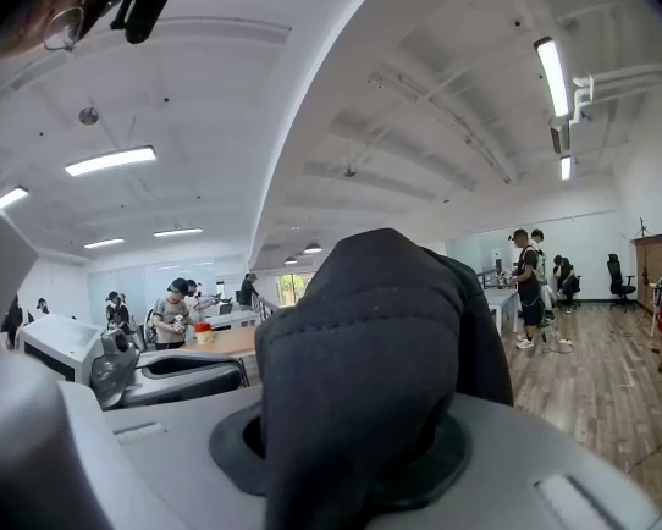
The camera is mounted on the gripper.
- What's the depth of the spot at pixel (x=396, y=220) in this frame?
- I'd say 790.9 cm.
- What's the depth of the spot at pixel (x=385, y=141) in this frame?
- I'd say 306.1 cm.
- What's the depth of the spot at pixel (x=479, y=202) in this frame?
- I'd say 483.9 cm.
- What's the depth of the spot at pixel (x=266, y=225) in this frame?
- I'd say 273.7 cm.
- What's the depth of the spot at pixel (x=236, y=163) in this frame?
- I'd say 325.7 cm.
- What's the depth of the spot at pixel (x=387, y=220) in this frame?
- I'd say 825.2 cm.
